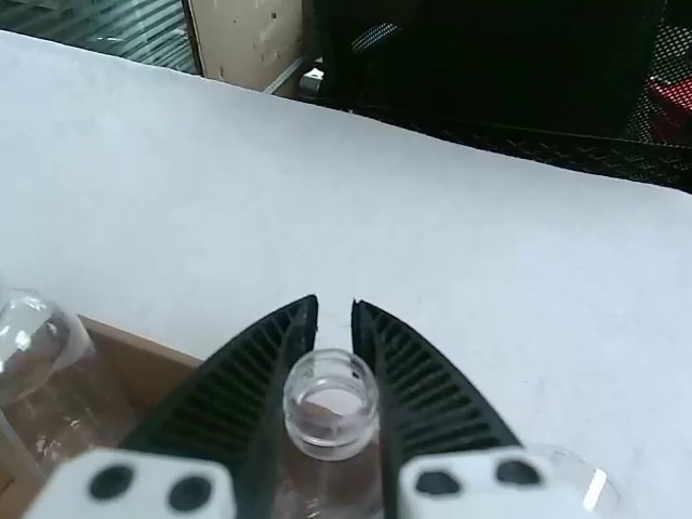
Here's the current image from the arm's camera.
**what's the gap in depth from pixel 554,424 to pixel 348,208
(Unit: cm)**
10.4

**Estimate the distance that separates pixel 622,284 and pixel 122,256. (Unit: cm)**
29.3

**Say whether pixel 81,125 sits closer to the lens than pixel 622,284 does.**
No

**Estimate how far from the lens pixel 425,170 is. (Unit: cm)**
36.2

